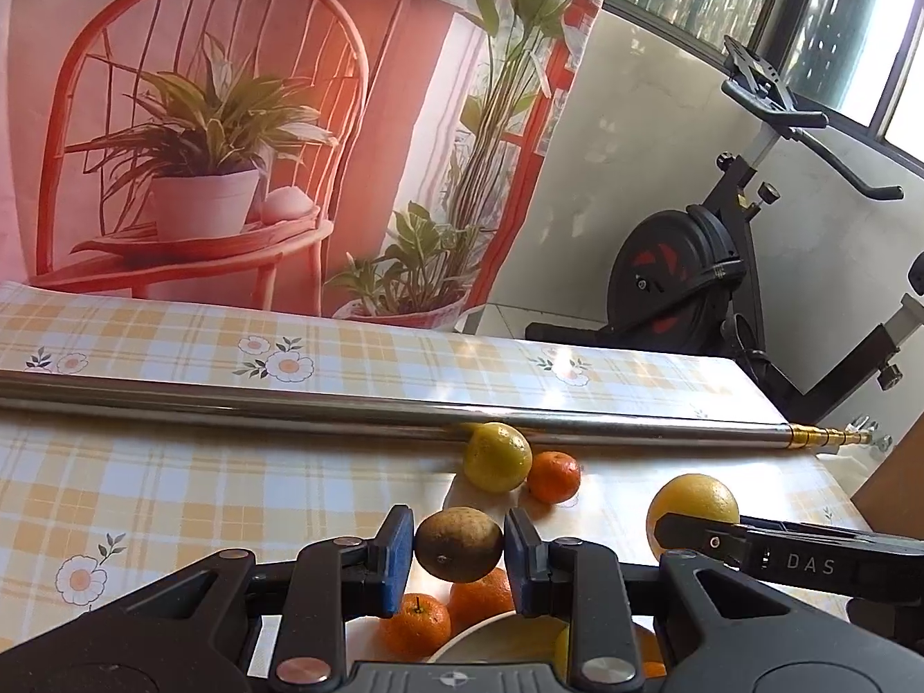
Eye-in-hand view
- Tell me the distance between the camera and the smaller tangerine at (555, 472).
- 13.6 inches
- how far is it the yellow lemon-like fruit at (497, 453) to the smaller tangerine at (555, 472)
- 1.9 inches
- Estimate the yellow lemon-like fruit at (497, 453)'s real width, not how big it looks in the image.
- 1.7 inches
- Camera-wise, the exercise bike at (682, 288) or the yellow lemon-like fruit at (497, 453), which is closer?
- the yellow lemon-like fruit
